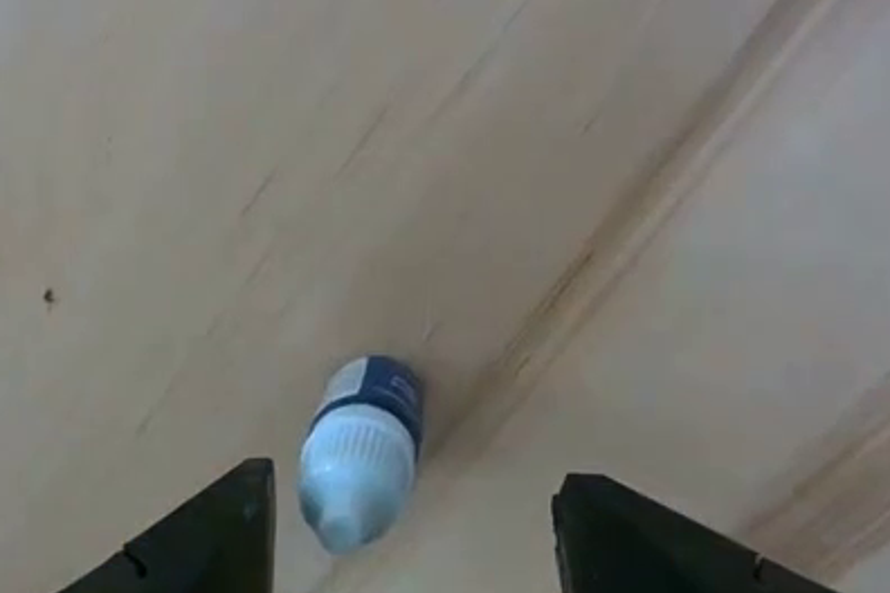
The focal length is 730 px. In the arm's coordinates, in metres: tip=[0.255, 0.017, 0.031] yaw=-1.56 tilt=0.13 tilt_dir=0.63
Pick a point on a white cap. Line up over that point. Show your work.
White cap: at (362, 445)
Going straight down, the gripper lands at: (423, 433)
Offset right in the image ≈ -0.009 m
Offset up in the image ≈ 0.010 m
Image right, in the arm's axes = (cos(yaw), sin(yaw)) = (cos(-1.56), sin(-1.56)) = (0.011, -1.000)
Image up, in the arm's axes = (-sin(yaw), cos(yaw)) = (1.000, 0.011)
Move = offset right * image right + offset up * image up = -0.009 * (0.011, -1.000) + 0.010 * (1.000, 0.011) = (0.010, 0.009) m
Target = tip + move = (0.255, 0.017) + (0.010, 0.009) = (0.265, 0.026) m
Distance to move = sqrt(0.010^2 + 0.009^2) = 0.013 m
Lined up already (within 0.02 m)? 0.013 < 0.02, so yes
